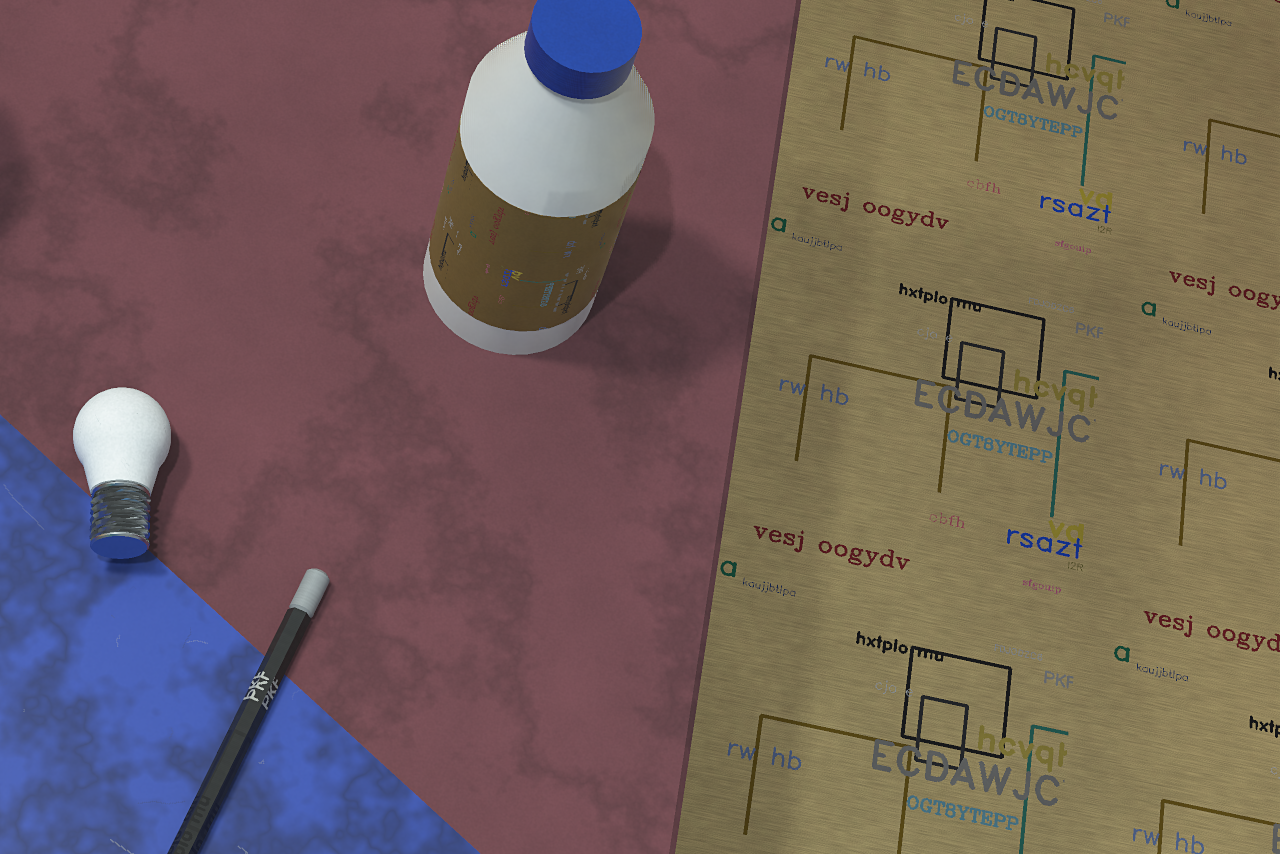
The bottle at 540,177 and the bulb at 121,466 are 5.7 inches apart.
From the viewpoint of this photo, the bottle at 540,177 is 33.9 inches away.
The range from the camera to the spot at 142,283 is 36.8 inches.
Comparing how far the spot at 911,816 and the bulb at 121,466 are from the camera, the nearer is the bulb at 121,466.
